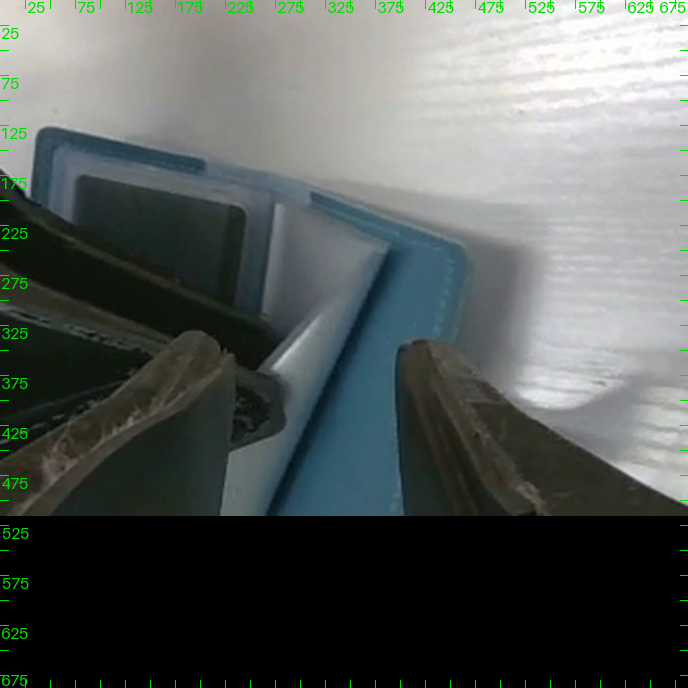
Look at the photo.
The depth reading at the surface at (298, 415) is 24.0 centimeters.
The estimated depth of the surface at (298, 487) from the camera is 25.0 centimeters.
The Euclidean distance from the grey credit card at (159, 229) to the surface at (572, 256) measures 12.0 centimeters.
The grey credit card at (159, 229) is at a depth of 26.3 centimeters.
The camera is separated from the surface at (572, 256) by 21.1 centimeters.
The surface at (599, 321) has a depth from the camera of 20.9 centimeters.
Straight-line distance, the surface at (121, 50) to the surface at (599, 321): 17.8 centimeters.
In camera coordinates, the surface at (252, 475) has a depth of 24.5 centimeters.
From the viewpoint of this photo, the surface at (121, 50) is 29.4 centimeters away.
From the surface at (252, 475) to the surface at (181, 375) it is 12.8 centimeters.
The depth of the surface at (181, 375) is 12.5 centimeters.
